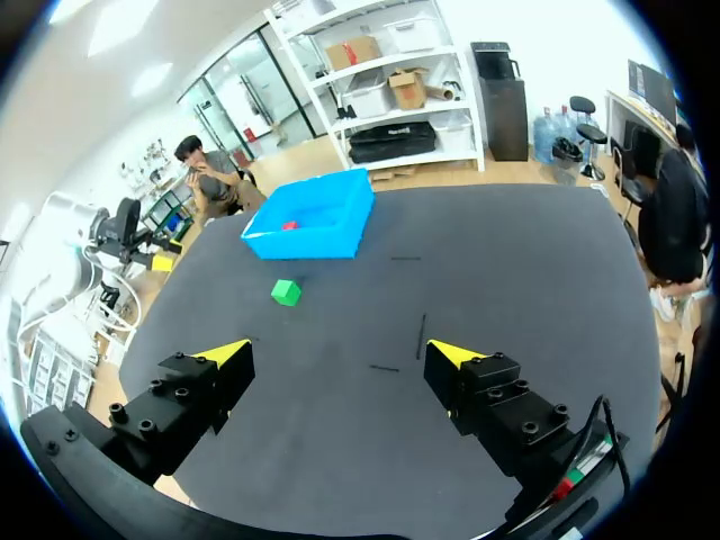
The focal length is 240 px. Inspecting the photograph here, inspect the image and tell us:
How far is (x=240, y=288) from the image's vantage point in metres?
0.453

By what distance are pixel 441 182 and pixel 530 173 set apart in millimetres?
732

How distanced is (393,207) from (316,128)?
3.564 meters

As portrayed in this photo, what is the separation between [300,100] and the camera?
301.0cm

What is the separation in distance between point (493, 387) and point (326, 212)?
1.554 feet

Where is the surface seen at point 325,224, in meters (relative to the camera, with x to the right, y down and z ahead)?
(-0.044, -0.076, 0.474)

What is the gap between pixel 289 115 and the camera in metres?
3.246

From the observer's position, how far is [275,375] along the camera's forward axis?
0.973 ft

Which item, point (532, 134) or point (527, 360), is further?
point (532, 134)

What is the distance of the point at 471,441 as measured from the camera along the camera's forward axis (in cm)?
16.0

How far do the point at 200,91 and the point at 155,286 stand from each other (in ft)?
11.371

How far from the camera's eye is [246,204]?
164.0cm

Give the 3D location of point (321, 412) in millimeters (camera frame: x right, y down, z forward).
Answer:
(-31, 177, 241)

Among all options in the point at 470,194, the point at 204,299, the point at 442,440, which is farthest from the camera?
the point at 204,299

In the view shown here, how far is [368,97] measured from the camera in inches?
52.25

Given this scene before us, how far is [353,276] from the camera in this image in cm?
36.4

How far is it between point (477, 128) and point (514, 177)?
43.9cm

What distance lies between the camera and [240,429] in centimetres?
25.0

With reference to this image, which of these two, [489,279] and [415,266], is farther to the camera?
[415,266]

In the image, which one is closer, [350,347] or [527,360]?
[527,360]

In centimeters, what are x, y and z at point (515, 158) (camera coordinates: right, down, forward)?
(133.8, -83.1, 141.1)

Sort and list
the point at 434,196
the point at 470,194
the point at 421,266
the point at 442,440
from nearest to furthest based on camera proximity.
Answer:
the point at 442,440
the point at 421,266
the point at 470,194
the point at 434,196

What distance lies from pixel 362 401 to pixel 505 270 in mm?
242
